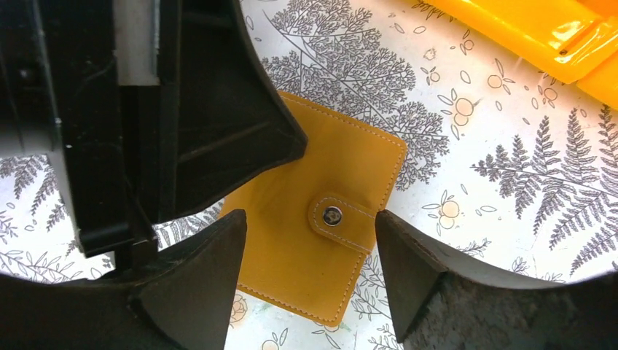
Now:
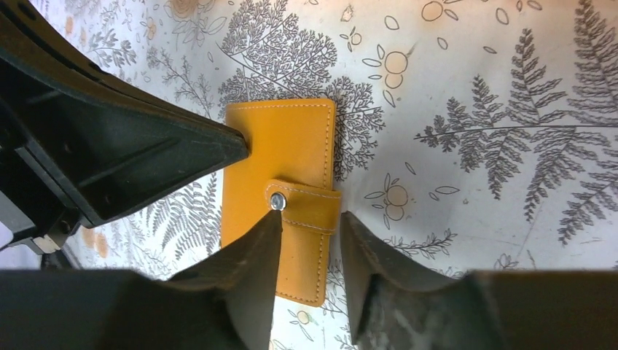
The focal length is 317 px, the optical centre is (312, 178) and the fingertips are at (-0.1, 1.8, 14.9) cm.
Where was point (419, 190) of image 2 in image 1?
[468, 207]
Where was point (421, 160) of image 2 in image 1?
[473, 184]
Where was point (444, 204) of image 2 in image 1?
[485, 219]
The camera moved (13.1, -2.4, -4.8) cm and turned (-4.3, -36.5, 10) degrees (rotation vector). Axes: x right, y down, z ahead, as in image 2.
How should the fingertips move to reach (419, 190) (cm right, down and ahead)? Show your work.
In image 1: (468, 207)
Lens distortion: small
Corrected for the turn = (468, 207) rotated by (4.3, 36.5, -10) degrees = (929, 115)
Shift in x = 929 - 419 = 510 px
Pixels from centre = 929 - 312 = 617 px
Depth = (focal length * move right - pixels from centre * move ahead) / shift = (317 * 13.1 - 617 * (-4.8)) / 510 = (4152.7 - (-2961.6)) / 510 = 7114.3 / 510 = 13.9 cm
Right of the camera = (x - centre x) * depth / focal length = (419 - 312) * 13.9 / 317 = 4.7 cm
Down from the camera = (y - centre y) * depth / focal length = (190 - 178) * 13.9 / 317 = 0.5 cm
From the fingertips = (right, down, depth) - fingertips = (4.7, 0.5, 13.9) - (-0.1, 1.8, 14.9) = (4.8, -1.3, -1.0) cm
Between the fingers? maybe
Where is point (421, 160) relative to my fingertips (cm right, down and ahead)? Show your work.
In image 1: (473, 184)
Lens distortion: small
Corrected for the turn = (473, 184) rotated by (4.3, 36.5, -10) degrees = (941, 67)
Shift in x = 941 - 421 = 520 px
Pixels from centre = 941 - 312 = 629 px
Depth = (focal length * move right - pixels from centre * move ahead) / shift = (317 * 13.1 - 629 * (-4.8)) / 520 = (4152.7 - (-3019.2)) / 520 = 7171.9 / 520 = 13.8 cm
Right of the camera = (x - centre x) * depth / focal length = (421 - 312) * 13.8 / 317 = 4.7 cm
Down from the camera = (y - centre y) * depth / focal length = (160 - 178) * 13.8 / 317 = -0.8 cm
From the fingertips = (right, down, depth) - fingertips = (4.7, -0.8, 13.8) - (-0.1, 1.8, 14.9) = (4.8, -2.6, -1.1) cm
Between the fingers? no
